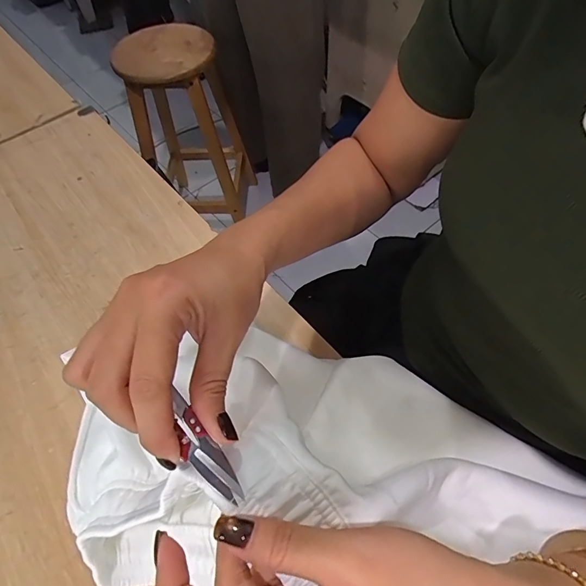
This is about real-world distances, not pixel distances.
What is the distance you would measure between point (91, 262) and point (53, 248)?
65 millimetres

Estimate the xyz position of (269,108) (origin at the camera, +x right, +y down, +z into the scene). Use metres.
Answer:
(-0.071, -0.568, 1.198)

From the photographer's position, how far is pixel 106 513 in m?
0.258

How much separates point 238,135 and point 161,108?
0.956ft

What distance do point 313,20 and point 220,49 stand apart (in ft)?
0.918

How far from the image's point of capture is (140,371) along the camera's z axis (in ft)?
0.559

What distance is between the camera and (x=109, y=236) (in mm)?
502

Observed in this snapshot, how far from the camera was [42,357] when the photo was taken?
42.0 centimetres

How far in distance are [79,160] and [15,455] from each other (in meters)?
0.411

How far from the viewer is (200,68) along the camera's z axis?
1.036 m

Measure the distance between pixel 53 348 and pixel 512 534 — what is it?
1.524ft

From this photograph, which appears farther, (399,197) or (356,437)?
(399,197)

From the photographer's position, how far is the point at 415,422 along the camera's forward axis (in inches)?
12.77

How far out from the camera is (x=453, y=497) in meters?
0.264

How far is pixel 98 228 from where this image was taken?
1.672ft

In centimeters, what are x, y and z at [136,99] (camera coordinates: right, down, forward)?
(-42.1, -52.2, 104.5)

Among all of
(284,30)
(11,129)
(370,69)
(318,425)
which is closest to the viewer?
(318,425)

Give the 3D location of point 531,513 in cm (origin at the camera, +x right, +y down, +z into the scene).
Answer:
(17.5, 16.2, 28.5)

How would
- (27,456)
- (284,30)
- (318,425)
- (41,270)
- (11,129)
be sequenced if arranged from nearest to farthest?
(318,425) < (27,456) < (41,270) < (11,129) < (284,30)

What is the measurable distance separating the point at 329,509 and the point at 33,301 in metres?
0.429

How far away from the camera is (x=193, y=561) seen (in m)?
0.305

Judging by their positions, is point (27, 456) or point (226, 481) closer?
point (226, 481)
